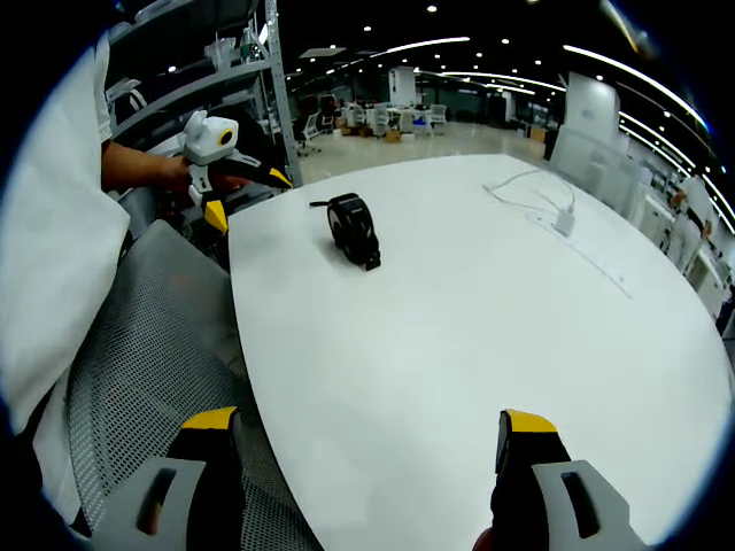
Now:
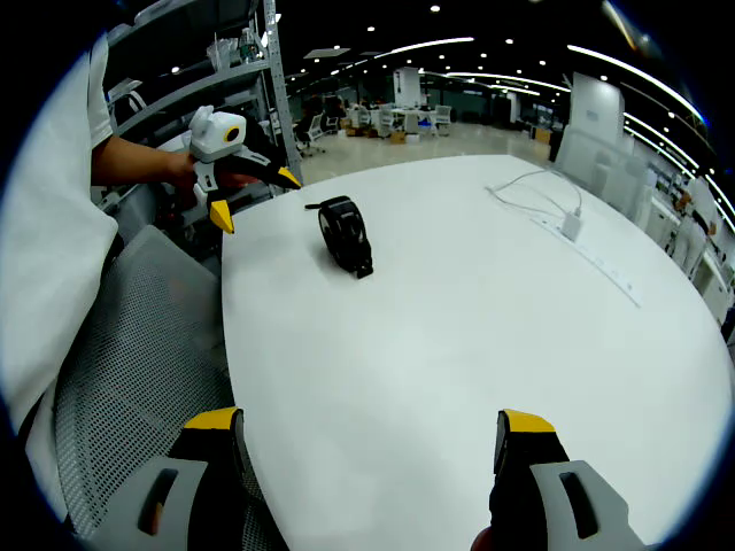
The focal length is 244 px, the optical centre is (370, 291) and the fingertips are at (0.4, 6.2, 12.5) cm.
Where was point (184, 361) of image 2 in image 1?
[197, 351]
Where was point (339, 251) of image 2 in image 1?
[348, 245]
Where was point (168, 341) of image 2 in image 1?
[180, 332]
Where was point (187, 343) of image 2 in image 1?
[200, 334]
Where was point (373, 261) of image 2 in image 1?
[381, 254]
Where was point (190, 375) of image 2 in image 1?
[203, 366]
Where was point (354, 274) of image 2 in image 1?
[363, 267]
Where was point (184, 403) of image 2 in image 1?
[197, 393]
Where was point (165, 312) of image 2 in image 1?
[177, 305]
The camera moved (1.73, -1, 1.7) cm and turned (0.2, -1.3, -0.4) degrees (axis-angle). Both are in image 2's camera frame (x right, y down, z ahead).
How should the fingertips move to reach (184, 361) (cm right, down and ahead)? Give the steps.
Match in image 1: (197, 351)
Lens distortion: too large to triangulate
Depth ≈ 20.0 cm
Right of the camera ≈ -20.2 cm
Down from the camera ≈ 7.5 cm
From the fingertips = (right, down, depth) − fingertips = (-20.2, 7.5, 20.0) − (0.4, 6.2, 12.5) = (-20.6, 1.3, 7.5) cm
Between the fingers? no
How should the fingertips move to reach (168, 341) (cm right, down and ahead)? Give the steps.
Match in image 1: (180, 332)
Lens distortion: too large to triangulate
Depth ≈ 19.2 cm
Right of the camera ≈ -21.9 cm
Down from the camera ≈ 5.4 cm
From the fingertips = (right, down, depth) − fingertips = (-21.9, 5.4, 19.2) − (0.4, 6.2, 12.5) = (-22.3, -0.8, 6.7) cm
Between the fingers? no
